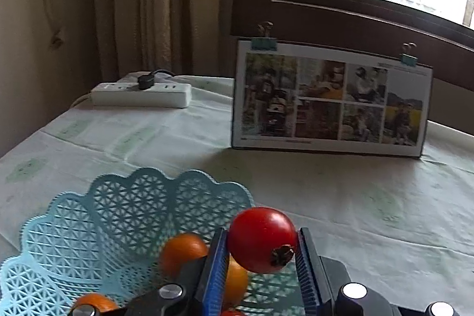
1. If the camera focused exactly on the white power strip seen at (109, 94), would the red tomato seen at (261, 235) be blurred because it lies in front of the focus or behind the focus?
In front of the focus
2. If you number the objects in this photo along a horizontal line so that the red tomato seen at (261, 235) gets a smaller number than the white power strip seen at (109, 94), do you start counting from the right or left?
Right
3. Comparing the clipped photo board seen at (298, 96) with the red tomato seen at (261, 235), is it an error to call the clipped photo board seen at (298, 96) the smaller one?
Yes
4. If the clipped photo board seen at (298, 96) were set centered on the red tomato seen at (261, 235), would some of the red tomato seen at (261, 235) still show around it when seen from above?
No
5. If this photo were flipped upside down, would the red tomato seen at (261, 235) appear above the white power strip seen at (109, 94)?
Yes
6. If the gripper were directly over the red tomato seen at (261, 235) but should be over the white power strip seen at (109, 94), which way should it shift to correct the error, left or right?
Left
